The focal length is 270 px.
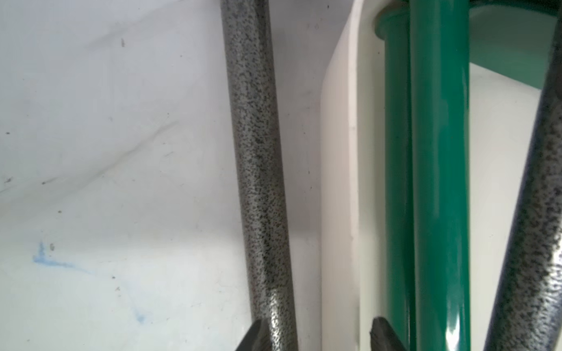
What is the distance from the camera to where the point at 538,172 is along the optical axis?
0.246ft

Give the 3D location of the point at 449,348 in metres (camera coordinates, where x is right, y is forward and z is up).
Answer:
(0.063, 0.096, -0.060)

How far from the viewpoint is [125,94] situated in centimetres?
14.4

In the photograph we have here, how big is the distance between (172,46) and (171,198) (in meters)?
0.07

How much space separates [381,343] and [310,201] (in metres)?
0.08

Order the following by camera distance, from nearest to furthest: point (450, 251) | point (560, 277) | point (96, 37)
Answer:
point (560, 277) < point (450, 251) < point (96, 37)

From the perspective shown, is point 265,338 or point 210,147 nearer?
point 265,338

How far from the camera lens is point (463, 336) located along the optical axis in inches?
3.80

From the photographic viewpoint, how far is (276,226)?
125 millimetres

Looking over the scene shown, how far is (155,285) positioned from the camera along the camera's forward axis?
15.0cm

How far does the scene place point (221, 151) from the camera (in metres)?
0.15

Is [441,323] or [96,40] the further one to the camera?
[96,40]

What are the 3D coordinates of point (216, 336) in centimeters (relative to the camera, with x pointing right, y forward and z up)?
(-3.4, 15.4, -8.2)

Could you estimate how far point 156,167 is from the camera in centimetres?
14.7

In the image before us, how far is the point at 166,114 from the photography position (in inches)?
5.75

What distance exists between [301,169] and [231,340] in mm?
97

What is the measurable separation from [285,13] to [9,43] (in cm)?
13.0
